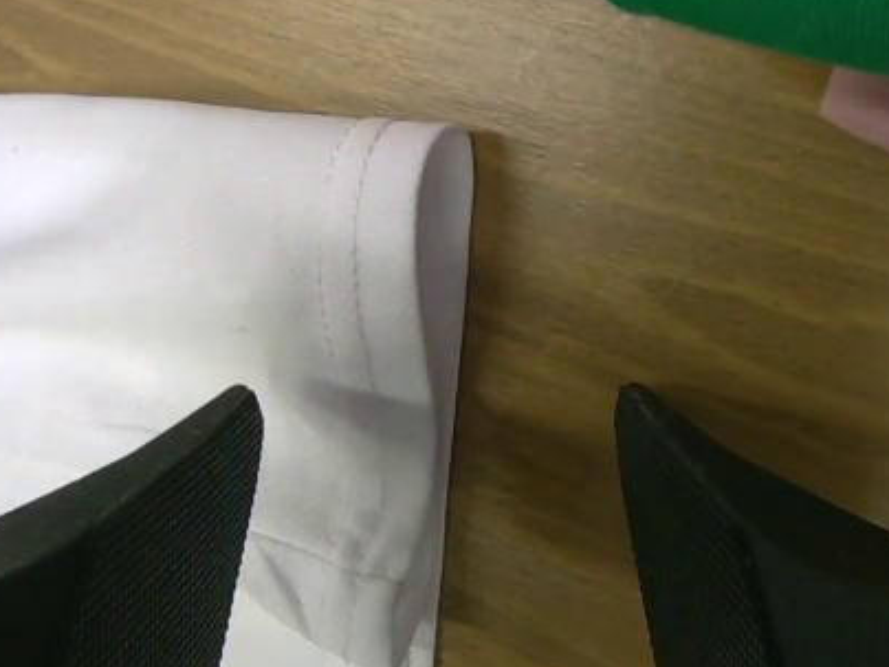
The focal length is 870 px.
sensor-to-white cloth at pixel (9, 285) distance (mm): 192
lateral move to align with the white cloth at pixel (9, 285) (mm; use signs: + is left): 96
